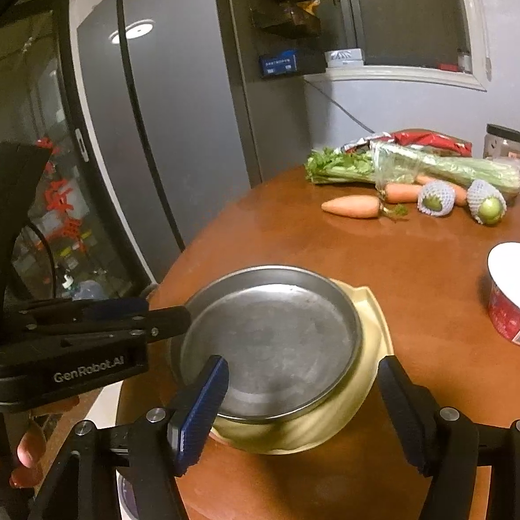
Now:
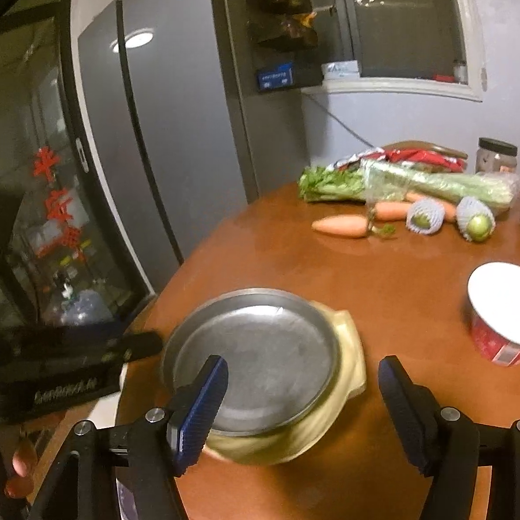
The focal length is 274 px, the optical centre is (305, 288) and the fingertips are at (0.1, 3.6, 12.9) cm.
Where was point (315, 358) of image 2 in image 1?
[334, 336]
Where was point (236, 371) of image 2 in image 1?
[249, 351]
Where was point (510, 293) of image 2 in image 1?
out of view
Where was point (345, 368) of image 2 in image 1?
[368, 346]
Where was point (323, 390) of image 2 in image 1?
[347, 369]
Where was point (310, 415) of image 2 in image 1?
[333, 396]
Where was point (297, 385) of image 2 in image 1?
[316, 366]
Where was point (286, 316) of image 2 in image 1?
[300, 293]
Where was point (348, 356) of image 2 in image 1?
[371, 334]
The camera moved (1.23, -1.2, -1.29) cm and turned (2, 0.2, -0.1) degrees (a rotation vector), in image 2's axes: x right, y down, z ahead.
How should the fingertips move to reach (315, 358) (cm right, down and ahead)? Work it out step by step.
In image 1: (334, 336)
Lens distortion: small
Corrected for the turn = (334, 336) rotated by (-2, -0.2, 0.1) degrees = (333, 346)
Disparity in x = 333 - 315 = 18 px
Pixels from centre = 333 - 305 = 28 px
Depth = (focal length · move right - pixels from centre · move ahead) / disparity = (274 · 1.23 - 28 · (-1.29)) / 18 = (337.02 - (-36.12)) / 18 = 373.14 / 18 = 20.7 cm
Right of the camera = (x - centre x) · depth / focal length = (315 - 305) · 20.7 / 274 = 0.8 cm
Down from the camera = (y - centre y) · depth / focal length = (358 - 288) · 20.7 / 274 = 5.3 cm
From the fingertips = (right, down, depth) - fingertips = (0.8, 5.3, 20.7) - (0.1, 3.6, 12.9) = (0.7, 1.7, 7.8) cm
Between the fingers? no
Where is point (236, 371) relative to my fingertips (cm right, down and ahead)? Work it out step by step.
In image 1: (249, 351)
Lens distortion: too large to triangulate
Depth by eye ≈ 20.5 cm
Right of the camera ≈ -5.5 cm
Down from the camera ≈ 6.6 cm
From the fingertips = (right, down, depth) - fingertips = (-5.5, 6.6, 20.5) - (0.1, 3.6, 12.9) = (-5.6, 3.0, 7.6) cm
Between the fingers? no
